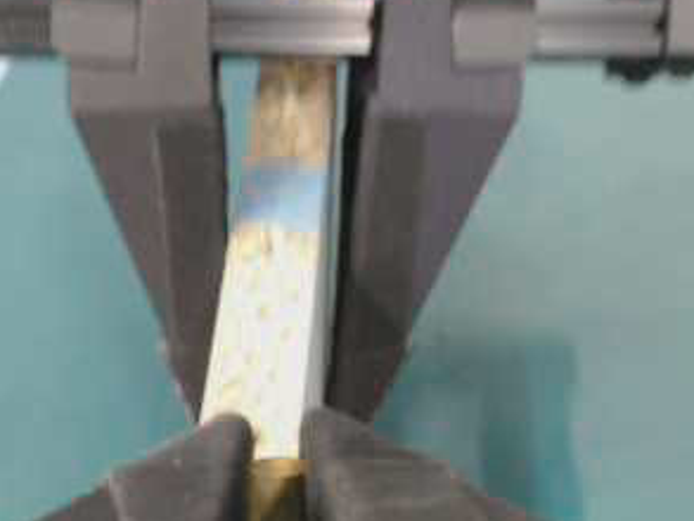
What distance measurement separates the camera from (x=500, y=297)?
32.6 cm

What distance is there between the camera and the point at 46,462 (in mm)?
294

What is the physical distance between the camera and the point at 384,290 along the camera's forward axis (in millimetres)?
259

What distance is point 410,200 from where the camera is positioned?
260mm

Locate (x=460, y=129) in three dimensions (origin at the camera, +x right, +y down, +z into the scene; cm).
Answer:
(1.9, -2.2, 26.2)

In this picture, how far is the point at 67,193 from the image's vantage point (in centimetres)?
36.6

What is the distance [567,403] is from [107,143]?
4.05 inches

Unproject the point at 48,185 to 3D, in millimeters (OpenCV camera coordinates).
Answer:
(-72, -18, 369)

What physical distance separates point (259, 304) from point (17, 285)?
0.400ft

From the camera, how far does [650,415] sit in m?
0.295

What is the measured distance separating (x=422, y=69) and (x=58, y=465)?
10.3cm

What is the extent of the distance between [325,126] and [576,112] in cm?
12.2

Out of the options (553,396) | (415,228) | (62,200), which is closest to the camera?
(415,228)

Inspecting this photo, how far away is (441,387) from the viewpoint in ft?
0.996

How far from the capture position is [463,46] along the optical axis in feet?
0.862

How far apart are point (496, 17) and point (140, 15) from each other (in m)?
0.060

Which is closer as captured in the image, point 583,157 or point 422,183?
point 422,183

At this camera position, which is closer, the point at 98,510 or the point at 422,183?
the point at 98,510

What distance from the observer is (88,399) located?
308 mm

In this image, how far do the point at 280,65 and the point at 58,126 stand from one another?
0.395 ft

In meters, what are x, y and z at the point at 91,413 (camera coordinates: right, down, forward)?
(-0.051, 0.030, 0.304)

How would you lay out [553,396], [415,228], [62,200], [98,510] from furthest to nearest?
1. [62,200]
2. [553,396]
3. [415,228]
4. [98,510]
